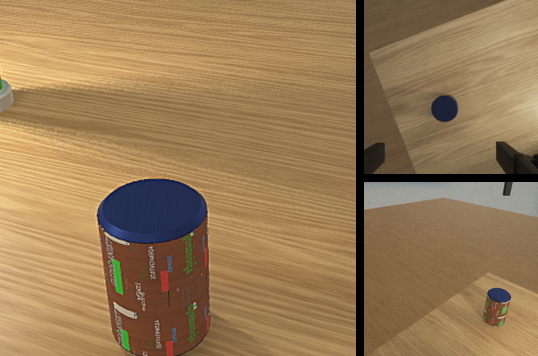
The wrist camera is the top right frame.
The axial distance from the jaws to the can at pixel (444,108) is 0.286 metres.
